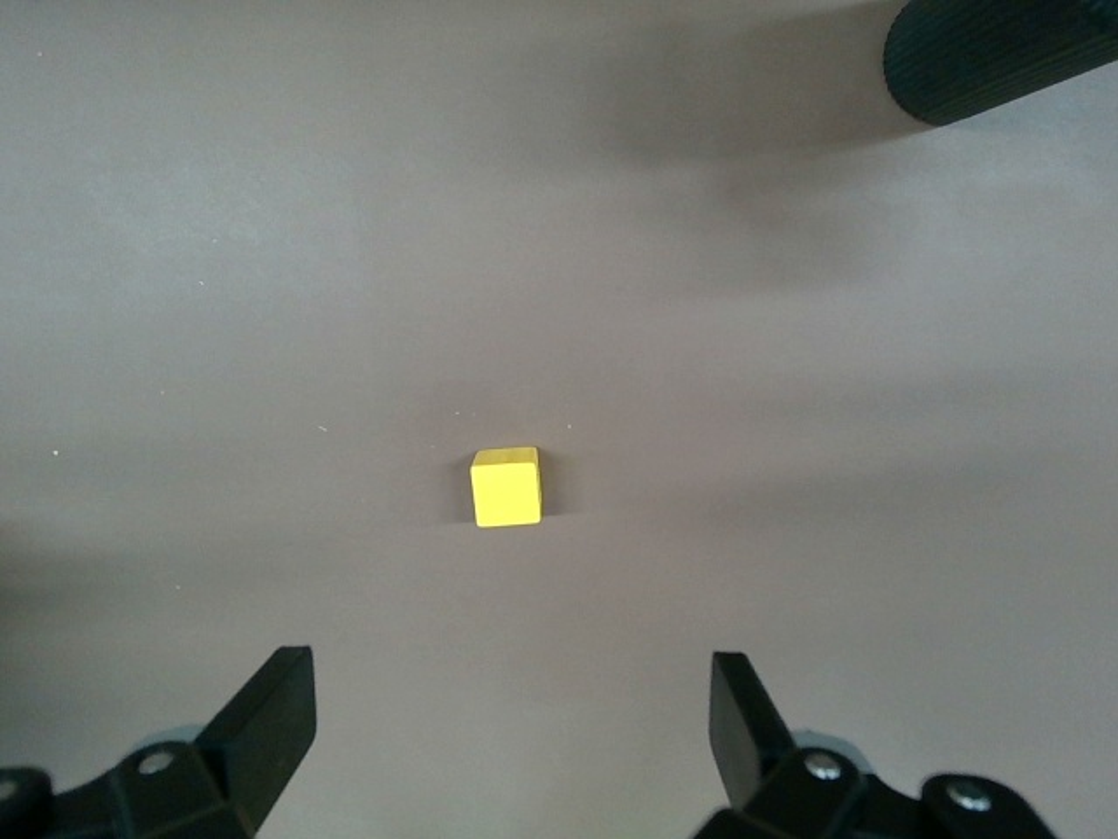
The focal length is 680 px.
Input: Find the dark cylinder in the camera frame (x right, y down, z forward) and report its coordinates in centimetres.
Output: [24.1, -22.1, 40.4]
